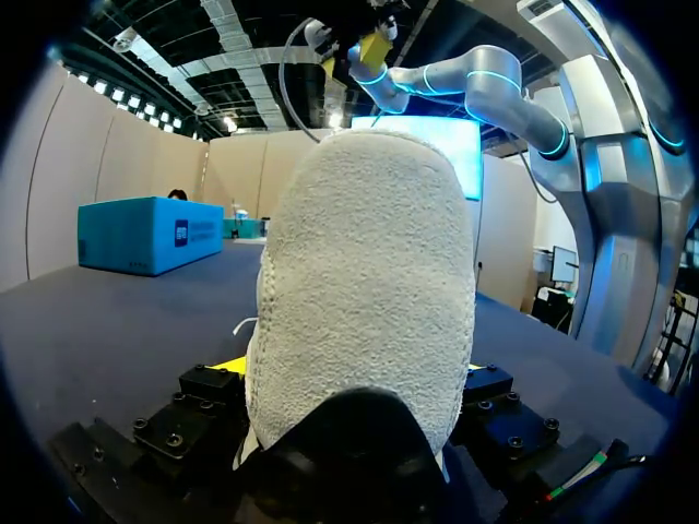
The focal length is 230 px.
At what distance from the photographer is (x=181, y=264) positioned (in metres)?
0.403

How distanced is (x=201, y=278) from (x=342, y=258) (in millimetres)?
384

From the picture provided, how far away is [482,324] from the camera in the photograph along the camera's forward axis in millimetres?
263

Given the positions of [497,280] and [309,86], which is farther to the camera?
[309,86]

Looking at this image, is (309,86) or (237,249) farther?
(309,86)

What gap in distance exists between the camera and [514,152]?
101.67 inches

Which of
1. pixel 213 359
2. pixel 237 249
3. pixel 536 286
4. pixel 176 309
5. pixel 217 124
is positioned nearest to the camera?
pixel 213 359

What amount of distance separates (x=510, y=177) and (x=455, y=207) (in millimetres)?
2840

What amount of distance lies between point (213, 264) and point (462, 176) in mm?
1623

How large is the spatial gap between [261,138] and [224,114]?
3.505m

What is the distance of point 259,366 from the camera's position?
5.0cm

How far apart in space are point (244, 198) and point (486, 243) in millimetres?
2667

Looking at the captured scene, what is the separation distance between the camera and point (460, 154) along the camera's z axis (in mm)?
1403

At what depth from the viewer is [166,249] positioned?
1.109 feet

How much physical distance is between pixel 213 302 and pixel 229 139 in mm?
2736

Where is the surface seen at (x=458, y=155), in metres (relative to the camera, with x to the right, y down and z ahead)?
(0.811, -0.820, 1.410)

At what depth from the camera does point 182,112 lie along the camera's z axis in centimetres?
349.5

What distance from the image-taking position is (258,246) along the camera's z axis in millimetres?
863

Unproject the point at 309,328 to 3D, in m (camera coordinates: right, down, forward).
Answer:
(-0.008, 0.013, 0.049)

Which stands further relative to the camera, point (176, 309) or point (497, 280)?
point (497, 280)

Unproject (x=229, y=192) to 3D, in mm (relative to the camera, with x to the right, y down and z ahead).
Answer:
(-1314, -838, 2256)

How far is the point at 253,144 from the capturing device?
2.153 metres

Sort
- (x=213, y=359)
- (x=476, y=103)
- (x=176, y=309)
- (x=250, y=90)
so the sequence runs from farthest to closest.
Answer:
1. (x=250, y=90)
2. (x=476, y=103)
3. (x=176, y=309)
4. (x=213, y=359)
